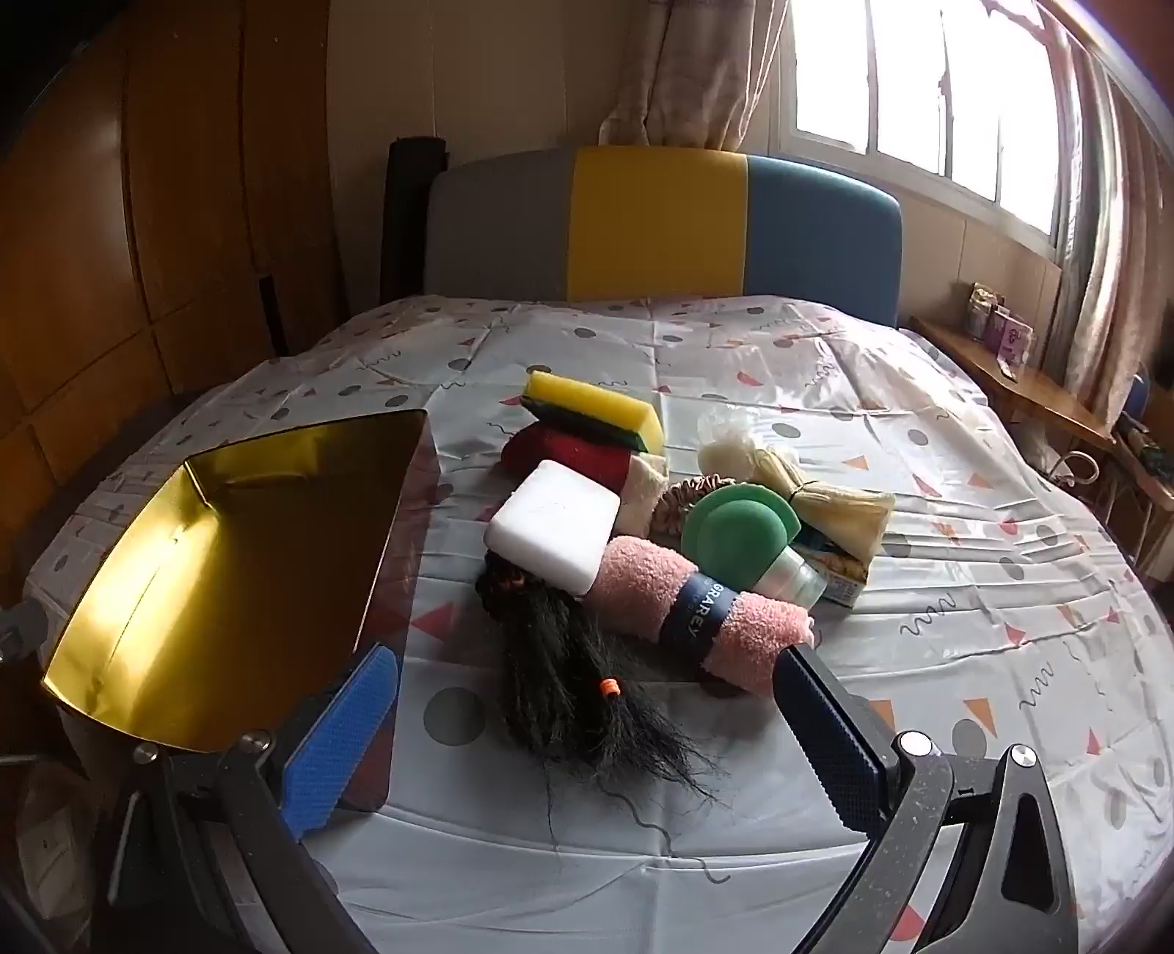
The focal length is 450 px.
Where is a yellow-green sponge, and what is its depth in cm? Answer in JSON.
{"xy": [585, 409], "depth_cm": 31.4}
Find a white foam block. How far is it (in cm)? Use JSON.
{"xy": [556, 521], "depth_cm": 23.0}
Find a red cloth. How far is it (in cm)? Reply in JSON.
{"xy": [601, 461], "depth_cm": 30.4}
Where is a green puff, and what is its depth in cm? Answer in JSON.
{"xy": [735, 531], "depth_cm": 24.5}
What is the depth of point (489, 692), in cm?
20.5
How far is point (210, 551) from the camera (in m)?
0.276
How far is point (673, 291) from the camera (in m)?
0.852
